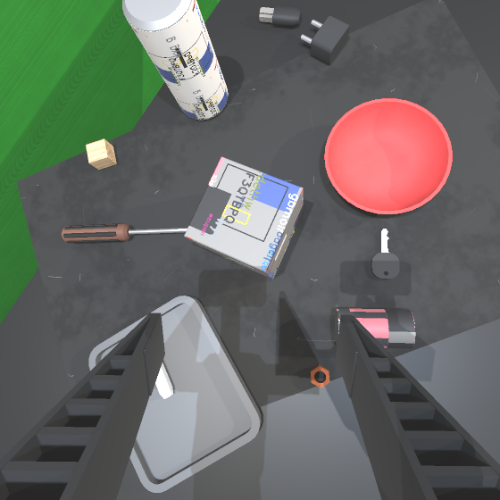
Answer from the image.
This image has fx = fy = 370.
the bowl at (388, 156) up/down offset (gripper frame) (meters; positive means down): -0.026
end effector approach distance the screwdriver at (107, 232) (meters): 0.232
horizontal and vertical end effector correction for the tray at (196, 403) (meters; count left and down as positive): (+0.051, +0.183)
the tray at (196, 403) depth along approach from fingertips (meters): 0.148
